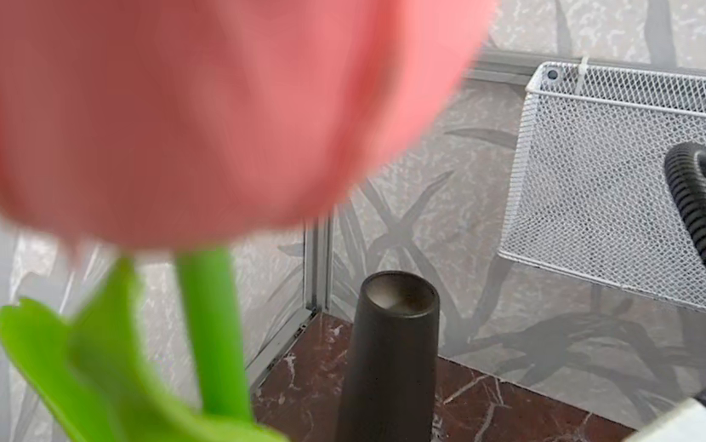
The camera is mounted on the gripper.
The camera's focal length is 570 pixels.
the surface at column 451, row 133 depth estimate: 74.1cm.
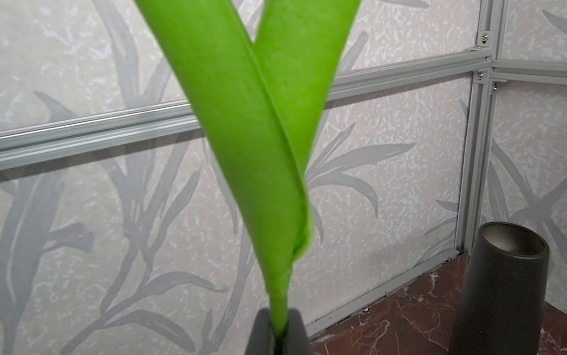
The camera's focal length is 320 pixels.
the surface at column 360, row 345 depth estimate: 54.4cm.
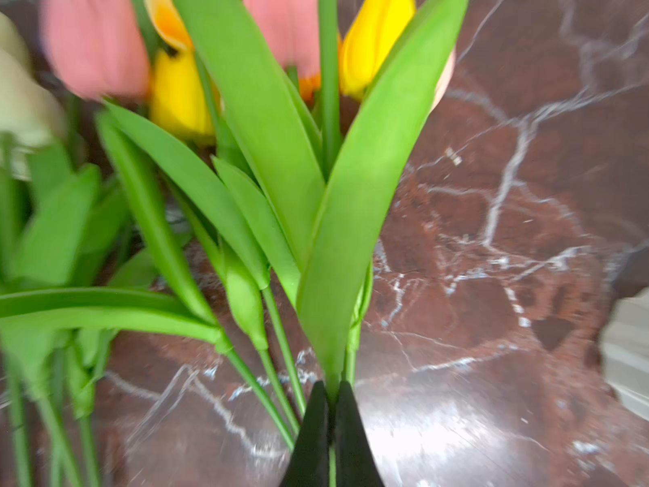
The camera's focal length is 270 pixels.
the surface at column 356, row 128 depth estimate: 6.6cm.
